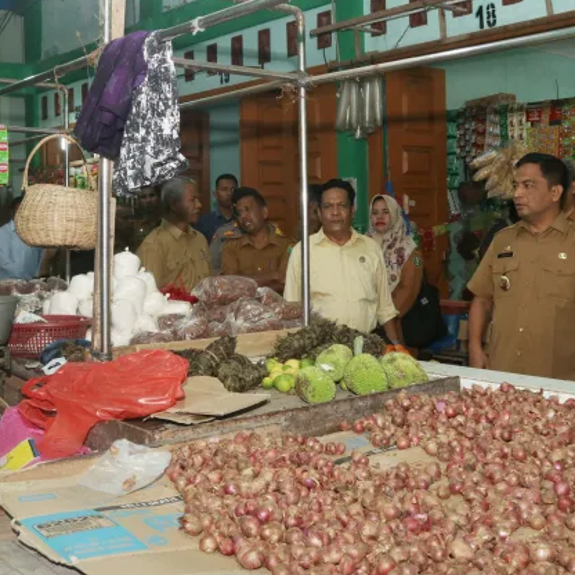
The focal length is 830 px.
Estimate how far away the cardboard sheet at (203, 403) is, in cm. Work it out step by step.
Edges: (151, 417), (259, 390)
Actual size: about 37.3 cm
Size in the image = sqrt((259 - 151)^2 + (417 - 390)^2) = 111 px
Depth = focal length * actual size / size in the image = 830 * 37.3 / 111 = 278.9 cm
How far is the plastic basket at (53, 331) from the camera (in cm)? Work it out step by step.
Edges: (8, 346), (90, 321)
Actual size: about 39.9 cm
Size in the image = sqrt((90 - 8)^2 + (346 - 321)^2) = 86 px
Depth = focal length * actual size / size in the image = 830 * 39.9 / 86 = 385.1 cm
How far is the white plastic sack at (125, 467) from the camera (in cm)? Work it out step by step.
Edges: (88, 467), (168, 467)
Actual size: about 22.9 cm
Size in the image = 168 - 88 = 80 px
Depth = focal length * actual size / size in the image = 830 * 22.9 / 80 = 237.6 cm
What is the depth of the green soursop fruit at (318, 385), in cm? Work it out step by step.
Edges: (295, 384), (335, 384)
Actual size: about 15.0 cm
Size in the image = 335 - 295 = 40 px
Depth = focal length * actual size / size in the image = 830 * 15.0 / 40 = 311.2 cm
